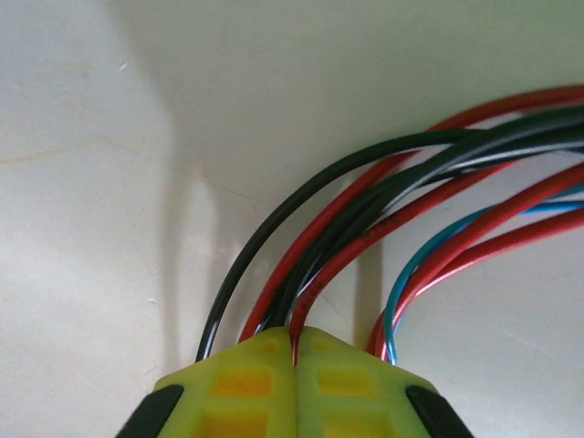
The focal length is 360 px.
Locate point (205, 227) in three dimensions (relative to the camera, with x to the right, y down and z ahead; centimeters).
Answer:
(-2.2, 0.2, 9.3)

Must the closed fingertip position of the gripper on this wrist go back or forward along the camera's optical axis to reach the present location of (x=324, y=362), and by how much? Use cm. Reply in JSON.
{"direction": "back", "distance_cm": 2.1}

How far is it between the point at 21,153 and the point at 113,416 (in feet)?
0.309

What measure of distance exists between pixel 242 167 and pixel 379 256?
39 millimetres

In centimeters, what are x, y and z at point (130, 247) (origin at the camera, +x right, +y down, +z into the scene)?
(-4.5, 0.8, 10.1)

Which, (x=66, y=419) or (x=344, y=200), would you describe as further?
(x=66, y=419)

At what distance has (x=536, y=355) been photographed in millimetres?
83

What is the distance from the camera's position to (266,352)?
0.253 feet

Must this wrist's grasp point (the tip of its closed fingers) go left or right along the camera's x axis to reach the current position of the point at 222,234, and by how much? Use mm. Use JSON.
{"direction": "left", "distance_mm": 19}

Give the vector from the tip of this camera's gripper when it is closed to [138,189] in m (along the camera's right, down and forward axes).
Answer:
(-0.041, -0.041, 0.000)

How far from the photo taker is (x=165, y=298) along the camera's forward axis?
10.4 centimetres

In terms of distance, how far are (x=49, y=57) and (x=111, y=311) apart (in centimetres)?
7.3

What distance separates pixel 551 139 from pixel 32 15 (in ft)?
0.381

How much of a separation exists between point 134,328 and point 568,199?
0.385ft

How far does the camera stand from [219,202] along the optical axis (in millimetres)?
90

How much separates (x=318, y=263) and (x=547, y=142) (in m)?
0.049

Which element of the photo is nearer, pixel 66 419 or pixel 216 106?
pixel 216 106

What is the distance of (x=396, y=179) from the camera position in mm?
72

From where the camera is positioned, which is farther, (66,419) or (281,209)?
(66,419)

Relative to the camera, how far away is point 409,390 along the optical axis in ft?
0.208

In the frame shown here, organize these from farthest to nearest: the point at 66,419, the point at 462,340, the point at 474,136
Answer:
the point at 66,419 → the point at 462,340 → the point at 474,136

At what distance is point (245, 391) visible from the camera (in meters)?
0.068

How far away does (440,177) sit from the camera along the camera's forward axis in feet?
0.226

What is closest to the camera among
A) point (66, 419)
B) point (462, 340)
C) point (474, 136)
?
point (474, 136)

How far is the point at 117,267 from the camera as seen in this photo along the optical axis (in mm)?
105

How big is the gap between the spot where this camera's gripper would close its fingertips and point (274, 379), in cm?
2.7

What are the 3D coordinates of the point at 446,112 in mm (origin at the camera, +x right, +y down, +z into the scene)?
(31, -21, 72)
